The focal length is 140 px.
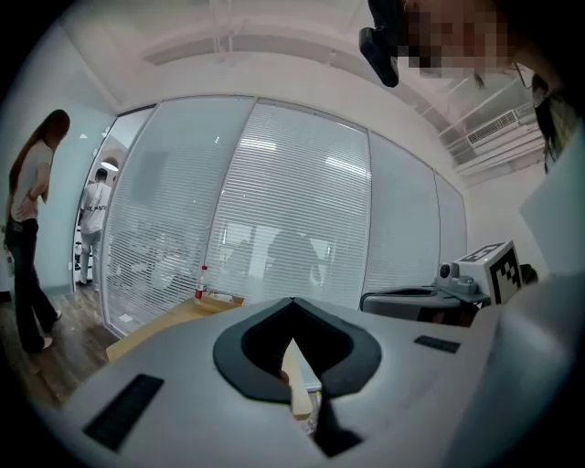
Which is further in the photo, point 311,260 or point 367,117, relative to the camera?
point 367,117

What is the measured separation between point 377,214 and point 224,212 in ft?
3.54

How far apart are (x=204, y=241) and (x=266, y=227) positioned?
396 millimetres

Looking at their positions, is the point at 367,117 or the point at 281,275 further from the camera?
the point at 367,117

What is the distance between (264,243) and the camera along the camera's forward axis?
82.0 centimetres

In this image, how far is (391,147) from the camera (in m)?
1.07

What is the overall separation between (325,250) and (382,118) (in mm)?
1622

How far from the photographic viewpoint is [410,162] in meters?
1.09

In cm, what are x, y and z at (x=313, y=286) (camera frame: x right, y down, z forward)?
(14.0, 34.0, 82.8)

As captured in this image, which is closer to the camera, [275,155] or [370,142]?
[275,155]

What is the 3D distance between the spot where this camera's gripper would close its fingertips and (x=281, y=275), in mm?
736

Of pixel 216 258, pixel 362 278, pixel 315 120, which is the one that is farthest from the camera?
pixel 315 120

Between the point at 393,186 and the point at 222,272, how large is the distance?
146.8 centimetres

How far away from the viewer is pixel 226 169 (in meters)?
0.83

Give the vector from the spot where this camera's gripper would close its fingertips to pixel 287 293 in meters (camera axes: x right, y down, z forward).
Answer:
(-0.033, 0.323, 0.693)

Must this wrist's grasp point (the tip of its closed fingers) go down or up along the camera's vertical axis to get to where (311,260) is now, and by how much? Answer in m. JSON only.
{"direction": "down", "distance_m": 0.119}

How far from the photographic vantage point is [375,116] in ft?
3.57

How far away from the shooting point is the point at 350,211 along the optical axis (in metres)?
0.92

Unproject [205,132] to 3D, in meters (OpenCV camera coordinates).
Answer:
(-0.675, -0.780, 0.834)

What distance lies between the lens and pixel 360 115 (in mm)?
1052

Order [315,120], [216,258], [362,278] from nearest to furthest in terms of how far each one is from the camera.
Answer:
[216,258] → [362,278] → [315,120]

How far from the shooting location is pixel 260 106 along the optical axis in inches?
36.75

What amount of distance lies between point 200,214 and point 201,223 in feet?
0.20

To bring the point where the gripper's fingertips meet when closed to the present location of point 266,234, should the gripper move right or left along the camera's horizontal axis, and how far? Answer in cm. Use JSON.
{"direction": "left", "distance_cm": 16.1}

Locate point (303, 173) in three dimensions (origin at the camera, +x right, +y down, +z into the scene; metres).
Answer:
(0.085, -0.411, 0.906)

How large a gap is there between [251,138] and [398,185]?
1.29 m

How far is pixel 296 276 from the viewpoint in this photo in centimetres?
82.2
